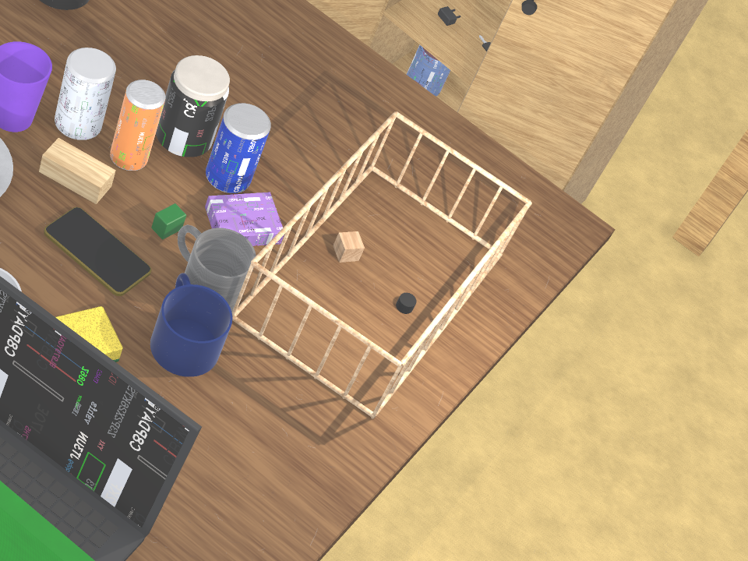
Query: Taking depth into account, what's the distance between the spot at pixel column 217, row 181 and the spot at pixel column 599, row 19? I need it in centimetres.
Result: 90
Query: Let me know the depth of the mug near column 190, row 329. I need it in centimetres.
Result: 209
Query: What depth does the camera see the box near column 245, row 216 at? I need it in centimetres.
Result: 221
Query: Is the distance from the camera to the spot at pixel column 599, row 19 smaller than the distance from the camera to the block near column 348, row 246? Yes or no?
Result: No
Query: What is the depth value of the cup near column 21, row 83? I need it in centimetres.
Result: 212
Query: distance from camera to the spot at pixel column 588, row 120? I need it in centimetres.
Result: 299
